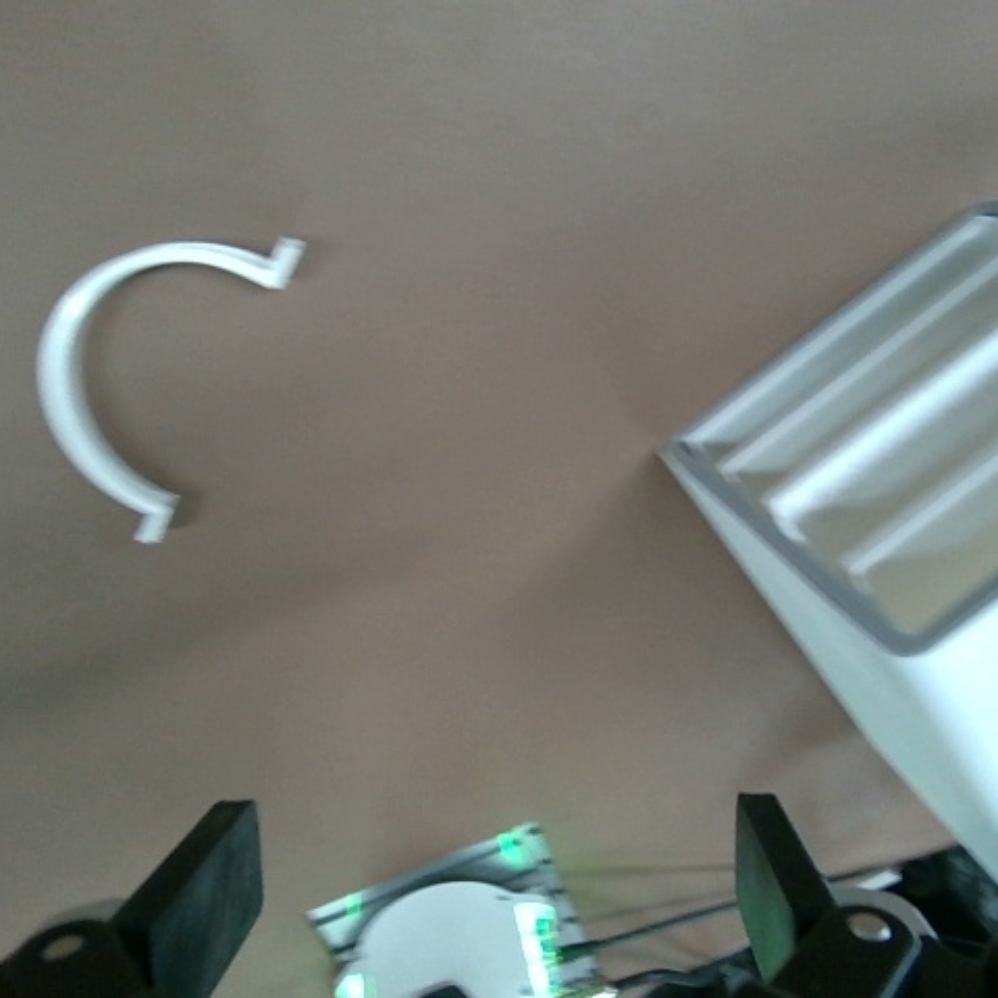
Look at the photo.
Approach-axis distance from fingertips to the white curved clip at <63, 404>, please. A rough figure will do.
0.28 metres
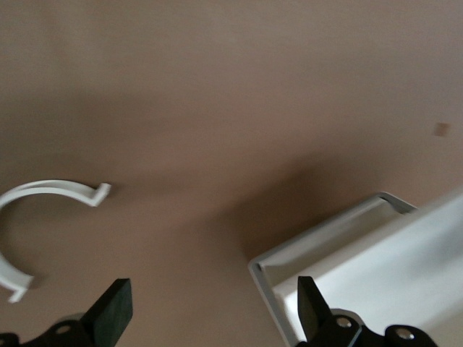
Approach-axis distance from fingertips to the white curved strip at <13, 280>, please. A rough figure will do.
0.19 metres
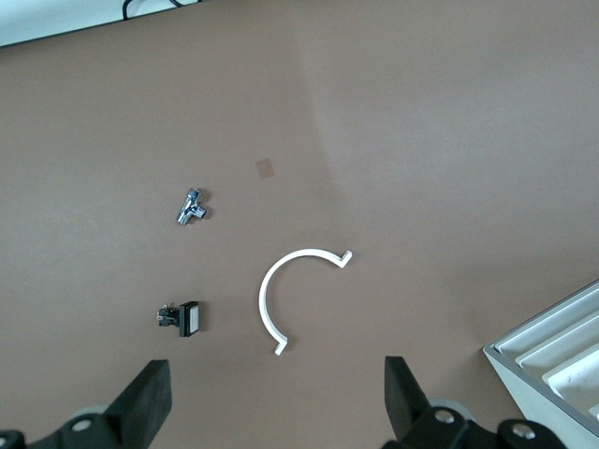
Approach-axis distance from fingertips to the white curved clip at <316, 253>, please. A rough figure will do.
0.40 metres
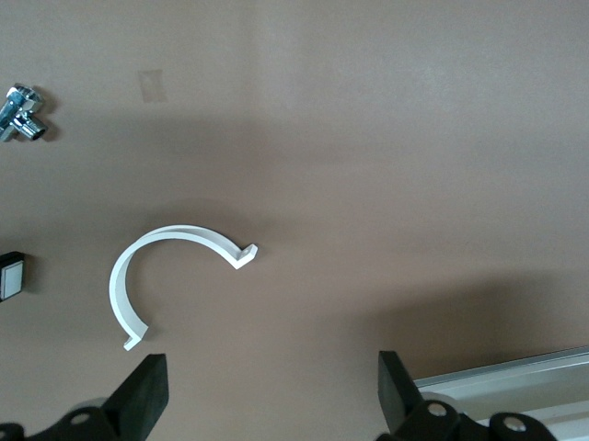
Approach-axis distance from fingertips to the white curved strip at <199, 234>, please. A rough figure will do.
0.22 metres
